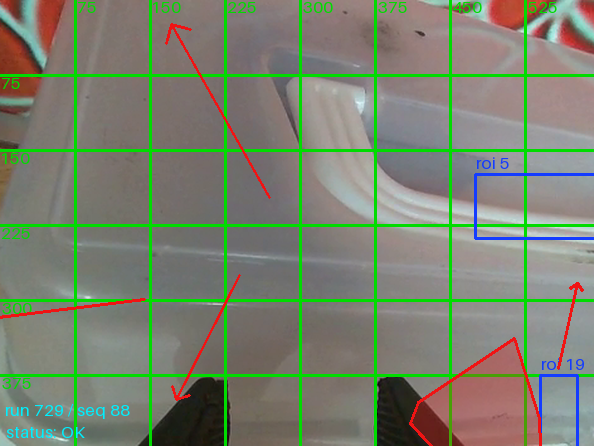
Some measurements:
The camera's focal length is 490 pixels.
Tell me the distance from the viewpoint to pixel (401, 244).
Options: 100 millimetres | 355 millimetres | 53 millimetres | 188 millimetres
100 millimetres
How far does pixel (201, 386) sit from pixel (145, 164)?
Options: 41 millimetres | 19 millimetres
41 millimetres
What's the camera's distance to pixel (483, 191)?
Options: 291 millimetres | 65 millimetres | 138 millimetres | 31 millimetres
138 millimetres
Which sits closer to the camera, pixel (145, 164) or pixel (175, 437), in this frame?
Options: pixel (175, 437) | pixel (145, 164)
pixel (175, 437)
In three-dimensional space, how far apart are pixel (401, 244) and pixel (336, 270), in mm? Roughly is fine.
17 millimetres
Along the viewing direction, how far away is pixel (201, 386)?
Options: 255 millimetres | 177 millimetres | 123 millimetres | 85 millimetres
85 millimetres
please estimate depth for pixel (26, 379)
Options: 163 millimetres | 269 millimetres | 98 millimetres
98 millimetres
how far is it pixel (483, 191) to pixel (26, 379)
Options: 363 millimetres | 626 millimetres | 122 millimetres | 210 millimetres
122 millimetres
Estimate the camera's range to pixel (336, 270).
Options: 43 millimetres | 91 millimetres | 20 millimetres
91 millimetres
